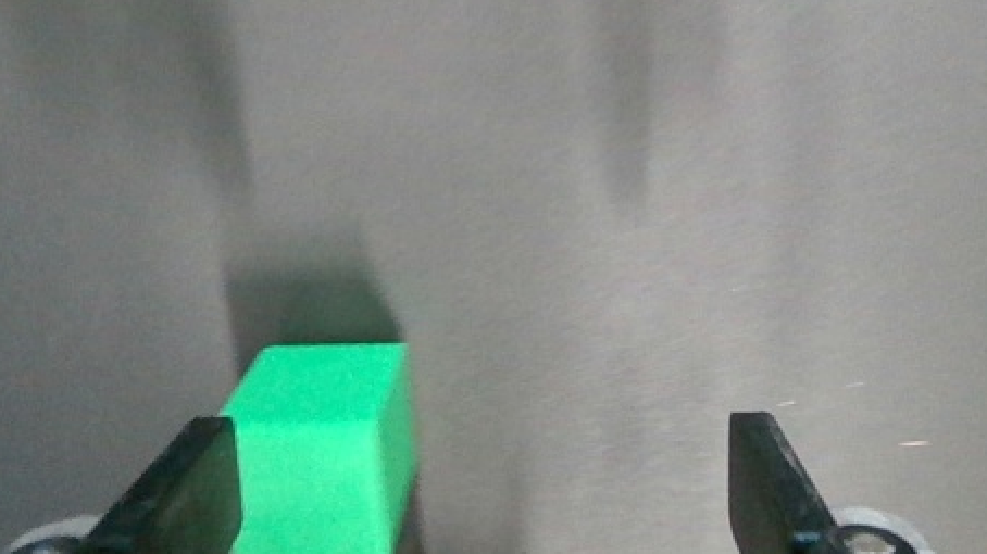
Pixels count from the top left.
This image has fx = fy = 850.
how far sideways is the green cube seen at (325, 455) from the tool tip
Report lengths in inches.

Probably 1.3in left.

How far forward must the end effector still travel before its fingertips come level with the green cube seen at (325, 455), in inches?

About 0.2in.

